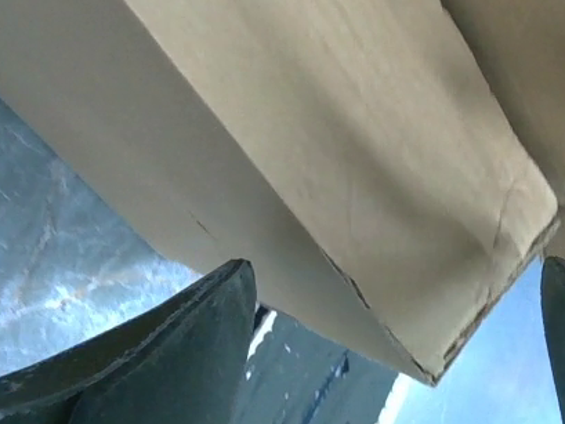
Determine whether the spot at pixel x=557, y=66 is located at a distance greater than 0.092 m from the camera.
Yes
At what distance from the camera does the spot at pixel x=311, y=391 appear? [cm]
Roughly 35.3 cm
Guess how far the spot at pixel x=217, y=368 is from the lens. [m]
Roughly 0.124 m
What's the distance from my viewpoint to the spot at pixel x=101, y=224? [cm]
Roughly 28.4 cm
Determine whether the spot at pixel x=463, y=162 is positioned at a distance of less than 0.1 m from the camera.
No
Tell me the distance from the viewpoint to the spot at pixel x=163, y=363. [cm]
Roughly 9.8 cm
